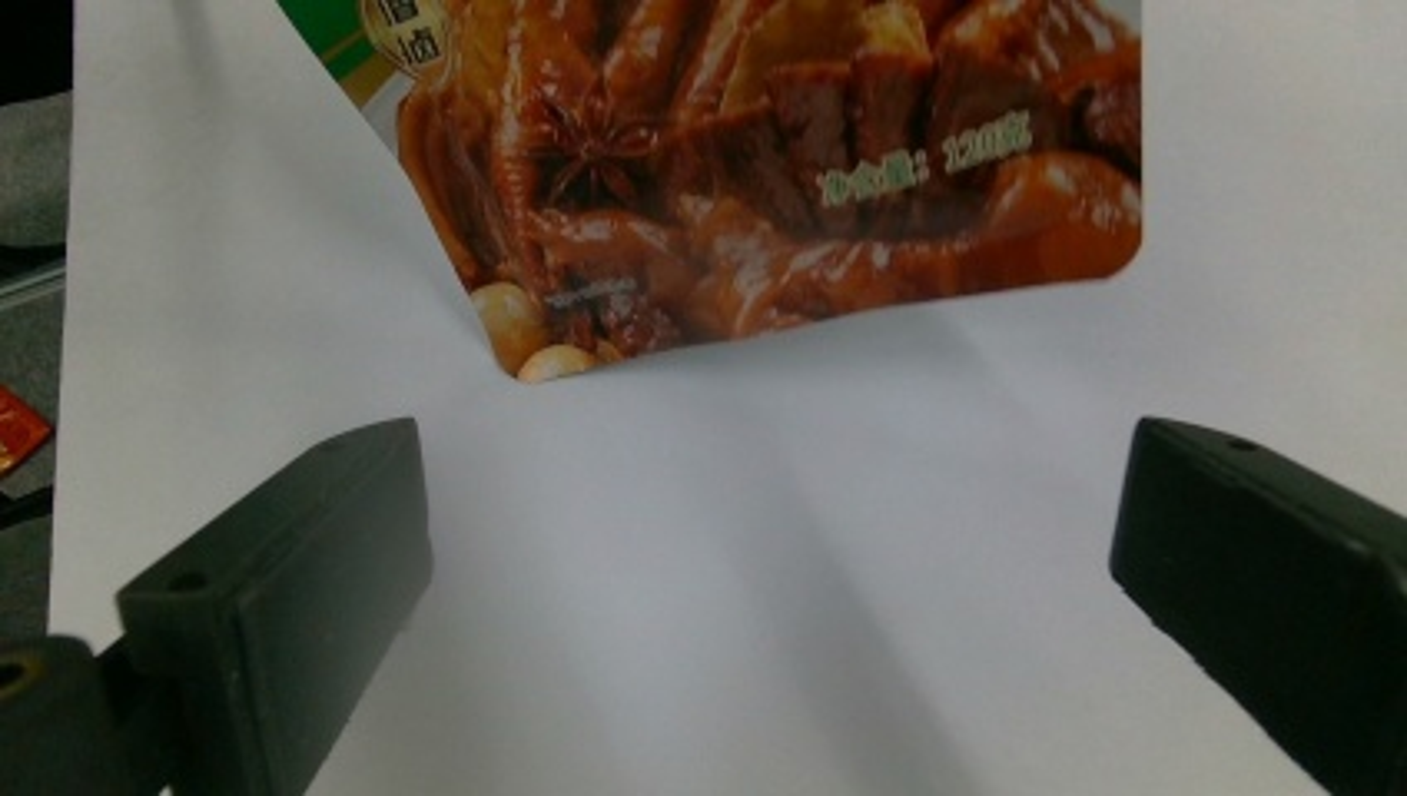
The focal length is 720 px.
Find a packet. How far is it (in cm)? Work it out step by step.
Pixel: (725, 170)
Edge pixels: (419, 190), (1139, 190)
Apparent span = 1139 - 419 = 720 px
True span ~ 15.3 cm
Depth = focal length * true span / apparent span = 720 * 15.3 / 720 = 15.3 cm
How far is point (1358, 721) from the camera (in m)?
0.063
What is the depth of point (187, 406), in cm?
20.9
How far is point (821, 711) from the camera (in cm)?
15.8
